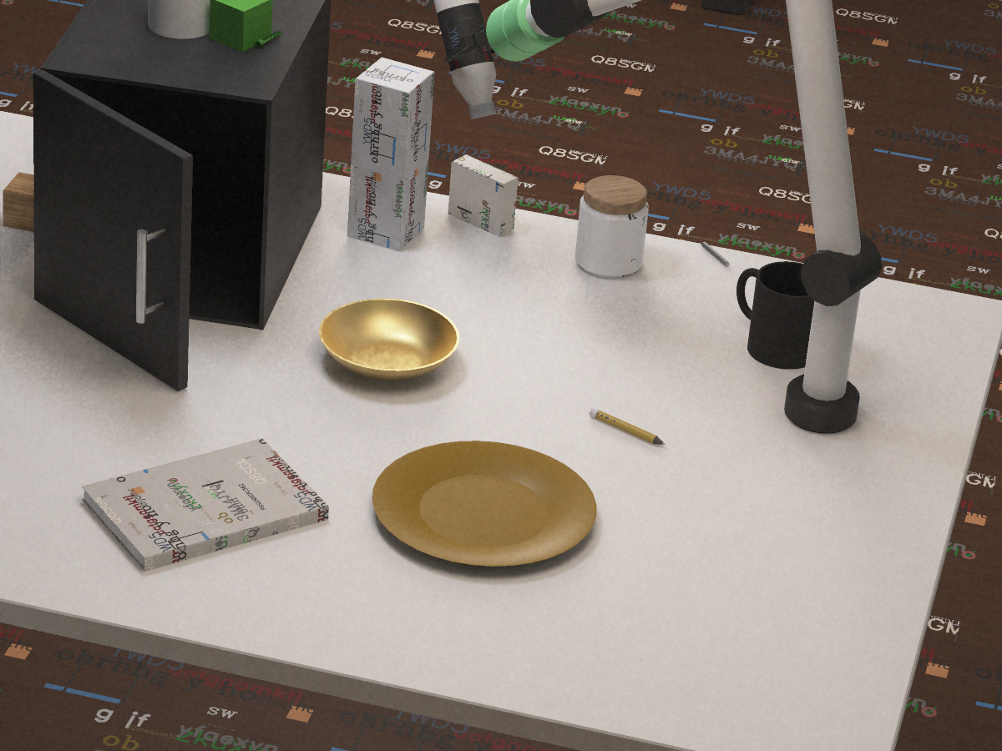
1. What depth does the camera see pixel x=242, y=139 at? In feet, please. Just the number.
12.8
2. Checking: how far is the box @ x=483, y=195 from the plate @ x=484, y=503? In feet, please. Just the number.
2.0
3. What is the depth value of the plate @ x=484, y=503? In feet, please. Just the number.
11.1
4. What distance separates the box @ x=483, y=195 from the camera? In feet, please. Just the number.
12.8
